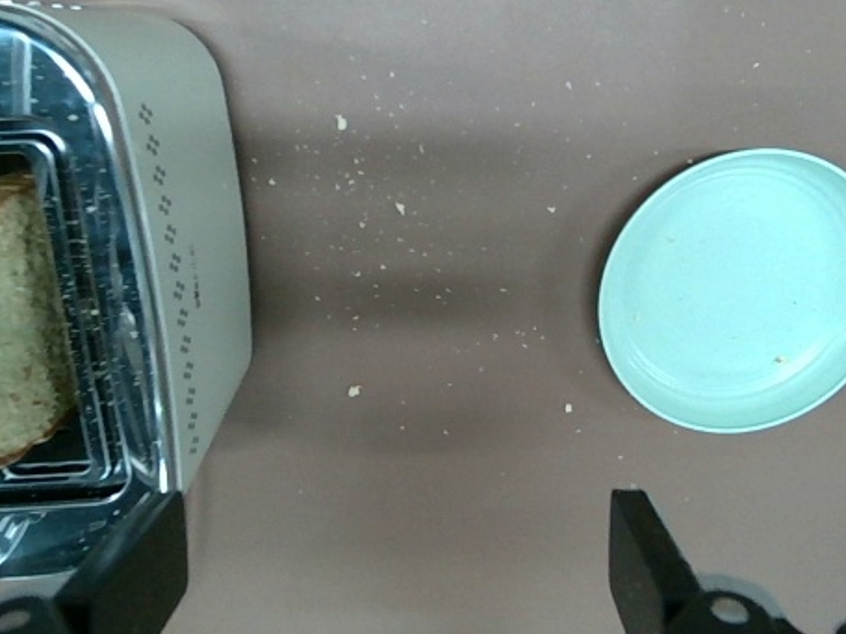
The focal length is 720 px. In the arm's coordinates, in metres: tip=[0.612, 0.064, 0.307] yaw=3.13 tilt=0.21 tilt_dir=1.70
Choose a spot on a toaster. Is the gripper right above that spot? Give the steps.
Toaster: at (99, 101)
Where the gripper would land: (413, 189)
Gap right in the image ~ -0.112 m
Gap up in the image ~ 0.079 m
Image right, in the arm's axes = (cos(yaw), sin(yaw)) = (cos(3.13), sin(3.13)) = (-1.000, 0.012)
Image up, in the arm's axes = (-sin(yaw), cos(yaw)) = (-0.012, -1.000)
Move = gap right * image right + gap up * image up = -0.112 * (-1.000, 0.012) + 0.079 * (-0.012, -1.000) = (0.111, -0.080) m
New position = tip + move = (0.612, 0.064) + (0.111, -0.080) = (0.723, -0.016) m
Distance to move = sqrt(0.111**2 + (-0.080)**2) = 0.137 m
Lined up (within 0.02 m)? 0.137 >= 0.02, so no
